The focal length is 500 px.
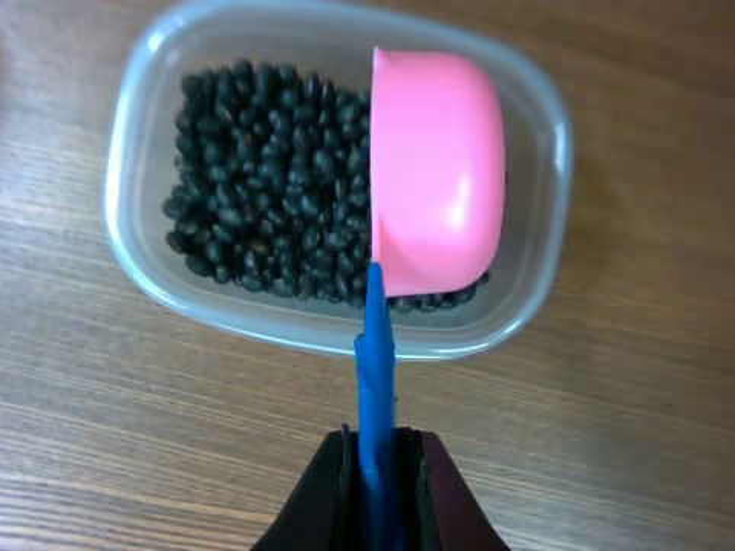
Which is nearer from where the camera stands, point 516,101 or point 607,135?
point 516,101

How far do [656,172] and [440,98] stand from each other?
0.18 meters

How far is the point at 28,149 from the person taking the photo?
0.24m

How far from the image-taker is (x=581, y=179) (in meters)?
0.25

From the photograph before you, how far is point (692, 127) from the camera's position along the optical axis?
0.835 ft

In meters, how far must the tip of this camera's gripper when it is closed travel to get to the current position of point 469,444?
0.17

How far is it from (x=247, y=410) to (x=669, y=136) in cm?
25.9

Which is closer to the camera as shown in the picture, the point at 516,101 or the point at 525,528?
the point at 516,101

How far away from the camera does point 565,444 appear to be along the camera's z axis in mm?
253

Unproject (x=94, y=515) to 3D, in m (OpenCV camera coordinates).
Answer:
(-0.131, 0.116, 0.242)

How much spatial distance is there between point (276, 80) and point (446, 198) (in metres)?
0.11

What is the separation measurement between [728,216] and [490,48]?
17.5 cm

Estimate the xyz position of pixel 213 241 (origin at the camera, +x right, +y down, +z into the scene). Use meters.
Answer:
(-0.060, -0.014, 0.198)

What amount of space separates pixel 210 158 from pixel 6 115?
0.395ft

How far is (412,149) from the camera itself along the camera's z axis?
12.7 cm

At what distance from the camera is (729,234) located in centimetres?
25.6

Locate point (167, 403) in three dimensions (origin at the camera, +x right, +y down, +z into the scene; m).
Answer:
(-0.096, 0.062, 0.243)

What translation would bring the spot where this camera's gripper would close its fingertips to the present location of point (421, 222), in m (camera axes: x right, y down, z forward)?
(0.011, -0.048, 0.034)

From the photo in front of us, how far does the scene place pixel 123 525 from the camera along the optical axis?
9.56 inches

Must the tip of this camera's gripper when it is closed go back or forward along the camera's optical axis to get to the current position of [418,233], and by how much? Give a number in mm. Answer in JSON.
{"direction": "forward", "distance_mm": 35}

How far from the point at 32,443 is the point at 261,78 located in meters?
0.20

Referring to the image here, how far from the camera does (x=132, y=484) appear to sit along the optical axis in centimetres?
24.3

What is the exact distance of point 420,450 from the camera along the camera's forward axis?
8.1 cm

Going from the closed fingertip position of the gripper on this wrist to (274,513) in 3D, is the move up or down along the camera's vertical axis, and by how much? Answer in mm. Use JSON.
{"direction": "down", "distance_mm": 83}

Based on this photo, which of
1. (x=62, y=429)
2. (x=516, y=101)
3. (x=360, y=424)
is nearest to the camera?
(x=360, y=424)

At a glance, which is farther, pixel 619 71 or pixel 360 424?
pixel 619 71

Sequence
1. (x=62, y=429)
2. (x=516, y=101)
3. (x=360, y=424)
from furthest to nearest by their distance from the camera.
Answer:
(x=62, y=429)
(x=516, y=101)
(x=360, y=424)
